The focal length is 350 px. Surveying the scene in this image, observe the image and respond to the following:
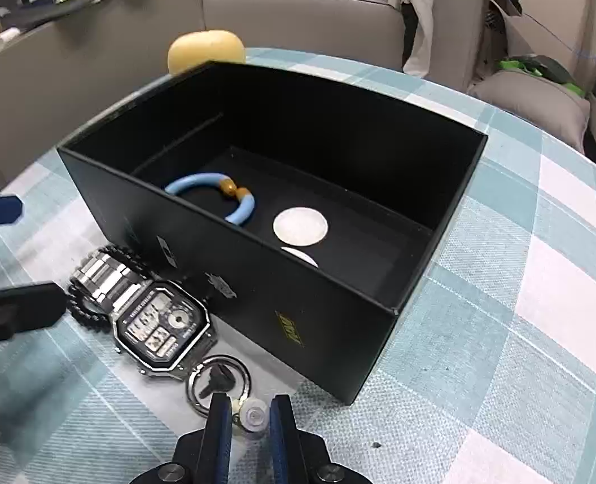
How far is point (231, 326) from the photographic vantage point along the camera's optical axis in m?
0.155

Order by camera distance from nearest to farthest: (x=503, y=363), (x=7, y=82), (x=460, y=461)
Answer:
(x=460, y=461) → (x=503, y=363) → (x=7, y=82)

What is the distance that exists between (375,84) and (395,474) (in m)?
0.363

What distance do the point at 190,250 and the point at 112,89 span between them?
38.7 cm

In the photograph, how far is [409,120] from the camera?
0.532 ft

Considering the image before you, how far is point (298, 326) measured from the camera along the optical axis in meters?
0.112

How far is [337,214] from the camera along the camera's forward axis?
0.203 metres

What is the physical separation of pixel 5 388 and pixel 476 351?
246 mm

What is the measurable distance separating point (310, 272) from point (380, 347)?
29 millimetres

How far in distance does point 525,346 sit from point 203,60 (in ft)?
1.070

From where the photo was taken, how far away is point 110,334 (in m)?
0.151

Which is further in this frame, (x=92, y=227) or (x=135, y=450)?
(x=92, y=227)

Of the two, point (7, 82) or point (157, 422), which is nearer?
point (157, 422)

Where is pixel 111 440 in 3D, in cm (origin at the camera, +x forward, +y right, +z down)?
(11.5, -7.9, 8.2)

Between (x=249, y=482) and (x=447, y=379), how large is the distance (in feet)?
0.317

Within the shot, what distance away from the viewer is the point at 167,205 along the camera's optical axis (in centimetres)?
11.2

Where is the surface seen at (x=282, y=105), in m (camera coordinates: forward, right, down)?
(0.203, -0.007, -0.084)

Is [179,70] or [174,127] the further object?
[179,70]

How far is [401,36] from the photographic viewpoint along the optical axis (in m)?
1.036

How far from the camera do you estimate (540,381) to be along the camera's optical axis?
136 millimetres

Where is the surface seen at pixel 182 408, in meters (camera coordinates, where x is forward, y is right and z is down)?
(0.127, -0.048, 0.069)

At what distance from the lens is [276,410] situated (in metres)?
0.102

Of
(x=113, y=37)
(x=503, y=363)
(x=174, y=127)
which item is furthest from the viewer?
(x=113, y=37)
